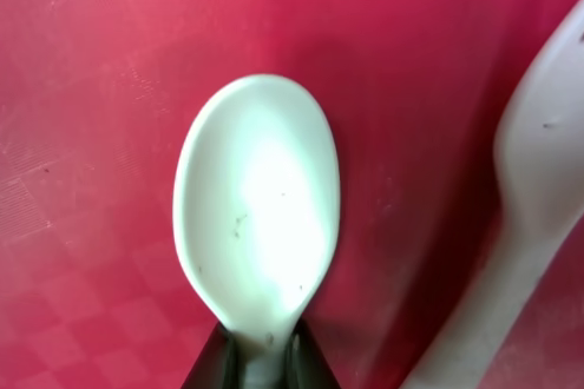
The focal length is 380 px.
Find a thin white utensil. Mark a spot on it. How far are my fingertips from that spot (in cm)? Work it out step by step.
Where the fingertips would meet: at (261, 340), depth ≈ 9.5 cm
Thin white utensil: at (257, 180), depth ≈ 7.9 cm
Forward = object depth − fingertip depth = 7.9 − 9.5 = -1.6 cm
Right of the fingertips ≈ -0.1 cm
Down from the fingertips ≈ -3.9 cm
Total distance = √(forward² + right² + down²) = √((-1.6)² + (-0.1)² + (-3.9)²) = 4.2 cm
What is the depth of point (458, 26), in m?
0.07
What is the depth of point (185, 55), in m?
0.07
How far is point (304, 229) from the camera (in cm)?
8.2
